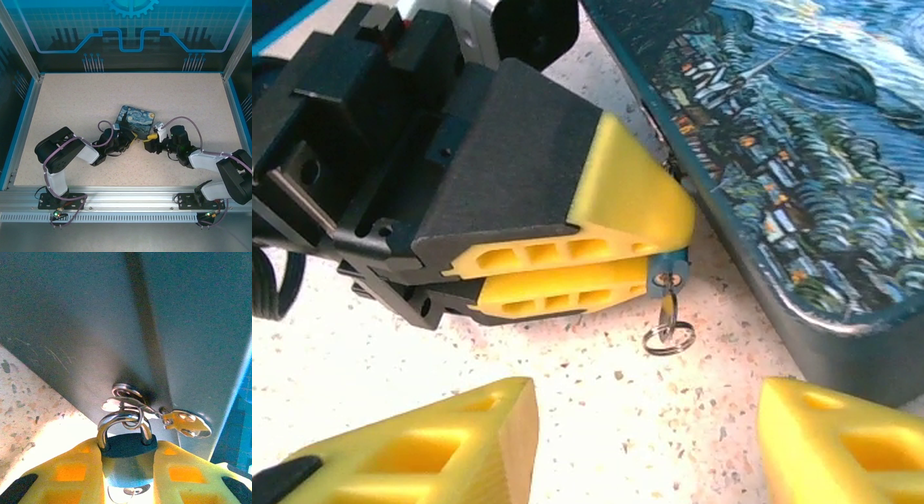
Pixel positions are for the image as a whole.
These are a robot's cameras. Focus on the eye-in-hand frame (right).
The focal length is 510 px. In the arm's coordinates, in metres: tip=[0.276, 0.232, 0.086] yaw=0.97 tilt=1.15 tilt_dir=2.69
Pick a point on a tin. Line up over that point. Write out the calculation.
Tin: pixel (846, 104)
Spot straight below the gripper: (732, 480)
Offset right in the image ~ 0.050 m
Offset up in the image ~ 0.063 m
Image right, in the arm's axes = (cos(yaw), sin(yaw)) = (cos(0.97), sin(0.97)) = (0.565, 0.825)
Image up, in the arm's axes = (-sin(yaw), cos(yaw)) = (-0.825, 0.565)
Move = offset right * image right + offset up * image up = 0.050 * (0.565, 0.825) + 0.063 * (-0.825, 0.565) = (-0.024, 0.077) m
Target = tip + move = (0.276, 0.232) + (-0.024, 0.077) = (0.252, 0.309) m
Distance to move = sqrt((-0.024)**2 + 0.077**2) = 0.081 m
Lined up before the move (within 0.02 m)? 0.081 >= 0.02, so no
